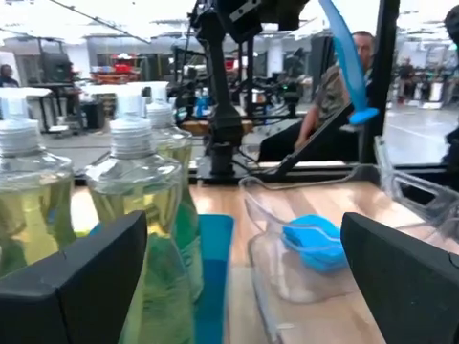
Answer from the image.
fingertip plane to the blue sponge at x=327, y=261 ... 25.7 cm
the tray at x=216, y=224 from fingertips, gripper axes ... Left 1.9 cm, down 16.3 cm and forward 29.9 cm
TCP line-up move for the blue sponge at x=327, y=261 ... Right 13.2 cm and down 19.7 cm
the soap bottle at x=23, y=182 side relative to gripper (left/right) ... Left
